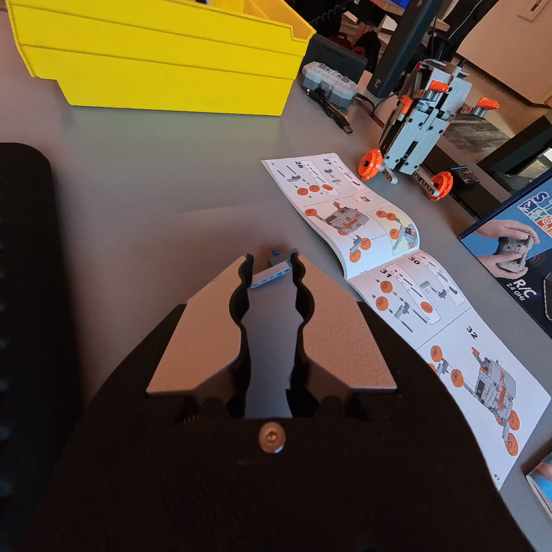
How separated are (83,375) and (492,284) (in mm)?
413

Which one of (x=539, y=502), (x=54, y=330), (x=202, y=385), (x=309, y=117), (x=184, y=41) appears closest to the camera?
(x=202, y=385)

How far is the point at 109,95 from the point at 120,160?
8.9cm

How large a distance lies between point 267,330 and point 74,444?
0.445ft

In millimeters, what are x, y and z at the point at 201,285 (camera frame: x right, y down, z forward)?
(-60, 8, 187)

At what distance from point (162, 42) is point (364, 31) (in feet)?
10.95

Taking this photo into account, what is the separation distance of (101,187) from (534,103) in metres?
7.58

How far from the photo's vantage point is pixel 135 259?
18.3 centimetres

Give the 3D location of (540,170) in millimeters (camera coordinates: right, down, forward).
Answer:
(3276, -1304, 2867)

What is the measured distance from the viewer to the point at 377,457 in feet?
0.15

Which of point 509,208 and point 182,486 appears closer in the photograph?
point 182,486

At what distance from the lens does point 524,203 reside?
25.3 cm

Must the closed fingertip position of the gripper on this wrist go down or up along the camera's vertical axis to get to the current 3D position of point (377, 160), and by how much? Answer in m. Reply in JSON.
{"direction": "up", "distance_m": 0.136}

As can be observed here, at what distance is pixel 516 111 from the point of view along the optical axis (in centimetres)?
402.2

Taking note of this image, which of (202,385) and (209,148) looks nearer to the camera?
(202,385)

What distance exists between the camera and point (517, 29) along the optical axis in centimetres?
445.1

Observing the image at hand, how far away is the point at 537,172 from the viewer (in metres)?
2.81

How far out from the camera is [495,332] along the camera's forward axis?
245 millimetres

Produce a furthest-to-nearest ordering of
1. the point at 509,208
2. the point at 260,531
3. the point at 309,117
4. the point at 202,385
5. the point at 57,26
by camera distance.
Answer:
the point at 309,117
the point at 509,208
the point at 57,26
the point at 202,385
the point at 260,531

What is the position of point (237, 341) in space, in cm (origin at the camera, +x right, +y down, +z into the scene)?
(-1.3, 2.2, 7.7)

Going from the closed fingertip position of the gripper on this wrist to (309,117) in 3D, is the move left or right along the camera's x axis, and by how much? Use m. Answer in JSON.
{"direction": "right", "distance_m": 0.057}

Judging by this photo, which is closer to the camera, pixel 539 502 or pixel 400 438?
pixel 400 438

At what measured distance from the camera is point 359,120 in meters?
0.43

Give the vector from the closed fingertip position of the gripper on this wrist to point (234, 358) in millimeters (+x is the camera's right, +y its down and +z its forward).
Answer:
(-11, 39, -81)

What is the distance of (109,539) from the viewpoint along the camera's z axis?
38 mm

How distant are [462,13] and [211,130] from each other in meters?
3.15

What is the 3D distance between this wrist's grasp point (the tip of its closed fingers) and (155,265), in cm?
10.0
